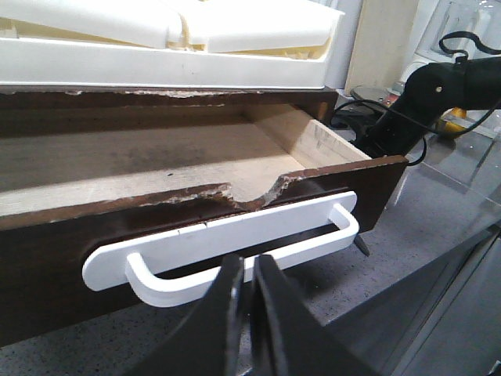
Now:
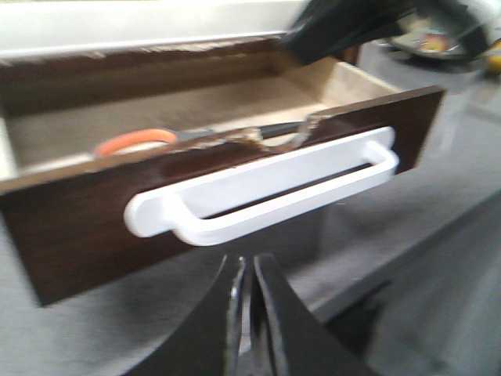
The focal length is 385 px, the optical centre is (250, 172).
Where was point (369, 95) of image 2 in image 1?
[337, 156]
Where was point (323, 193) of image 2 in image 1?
[289, 256]
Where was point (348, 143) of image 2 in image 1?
[316, 205]
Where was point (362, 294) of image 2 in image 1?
hidden
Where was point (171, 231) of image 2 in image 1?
[129, 284]
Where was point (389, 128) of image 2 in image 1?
[353, 192]
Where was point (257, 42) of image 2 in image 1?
[236, 95]
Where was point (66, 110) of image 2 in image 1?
[28, 136]
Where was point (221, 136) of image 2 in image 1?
[194, 191]
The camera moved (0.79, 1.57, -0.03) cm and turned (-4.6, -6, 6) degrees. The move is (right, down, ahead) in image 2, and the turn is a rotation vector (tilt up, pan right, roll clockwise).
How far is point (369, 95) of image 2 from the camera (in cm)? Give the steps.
In image 1: (337, 156)
Lens distortion: small
Without the rotation = (337, 156) rotated by (4.6, 6, -6) degrees = (377, 112)
Parallax in y = 112 − 95 = 17 px
Pixels from centre = 112 − 172 = -60 px
Depth = (focal length × move down − pixels from centre × move ahead) ÷ parallax = (385 × 1.57 − (-60) × (-0.03)) ÷ 17 = (604.45 − 1.8) ÷ 17 = 602.65 ÷ 17 = 35.4 cm
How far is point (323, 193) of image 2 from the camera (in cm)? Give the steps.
In image 1: (289, 256)
Lens distortion: small
Without the rotation = (289, 256) rotated by (4.6, 6, -6) degrees = (336, 219)
Parallax in y = 219 − 193 = 26 px
Pixels from centre = 219 − 172 = 47 px
Depth = (focal length × move down − pixels from centre × move ahead) ÷ parallax = (385 × 1.57 − 47 × (-0.03)) ÷ 26 = (604.45 − (-1.41)) ÷ 26 = 605.86 ÷ 26 = 23.3 cm
